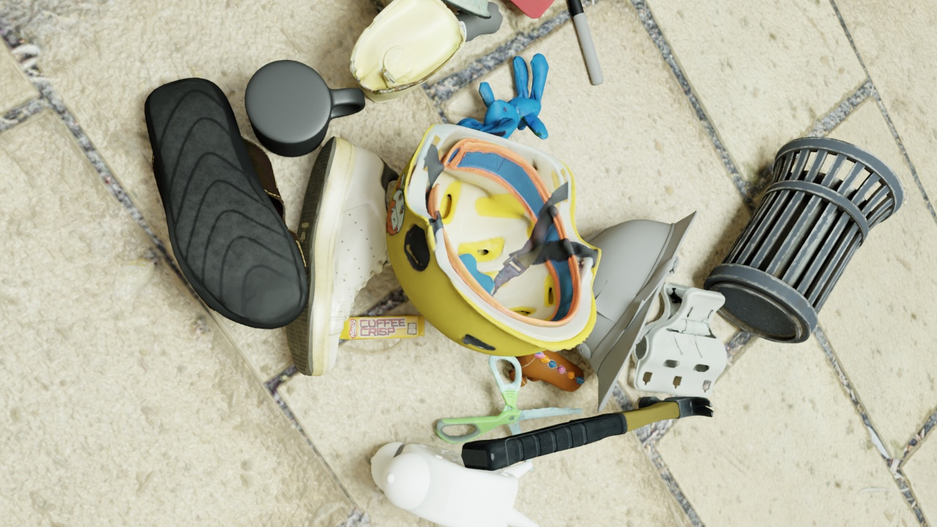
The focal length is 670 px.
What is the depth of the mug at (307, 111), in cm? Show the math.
Edges: (245, 106), (365, 106)
Physical size parallel to the image plane ≈ 11.8 cm
Size in the image = 365 − 245 = 120 px
Depth = focal length × physical size / size in the image = 670 × 11.8 / 120 = 65.9 cm
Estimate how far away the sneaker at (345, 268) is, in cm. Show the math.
Edges: (346, 141), (321, 375)
Physical size parallel to the image plane ≈ 24.2 cm
Size in the image = √((346 − 321)² + (375 − 141)²) = 235 px
Depth = focal length × physical size / size in the image = 670 × 24.2 / 235 = 69.0 cm
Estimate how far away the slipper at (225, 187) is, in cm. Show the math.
Edges: (179, 79), (264, 329)
Physical size parallel to the image plane ≈ 25.2 cm
Size in the image = √((264 − 179)² + (329 − 79)²) = 264 px
Depth = focal length × physical size / size in the image = 670 × 25.2 / 264 = 64.0 cm
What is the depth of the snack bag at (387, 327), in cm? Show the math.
Edges: (342, 329), (425, 327)
Physical size parallel to the image plane ≈ 8.9 cm
Size in the image = √((425 − 342)² + (329 − 327)²) = 83 px
Depth = focal length × physical size / size in the image = 670 × 8.9 / 83 = 71.8 cm
